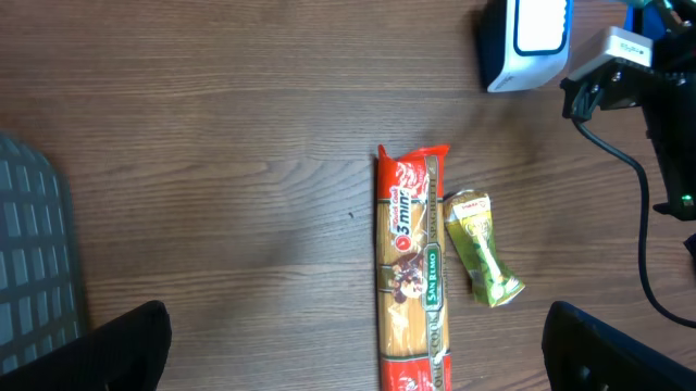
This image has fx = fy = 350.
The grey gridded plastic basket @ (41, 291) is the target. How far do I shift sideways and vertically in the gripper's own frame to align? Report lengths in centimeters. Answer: left: 25.1; down: 12.3
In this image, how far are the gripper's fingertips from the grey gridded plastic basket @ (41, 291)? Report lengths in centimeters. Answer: 31.7
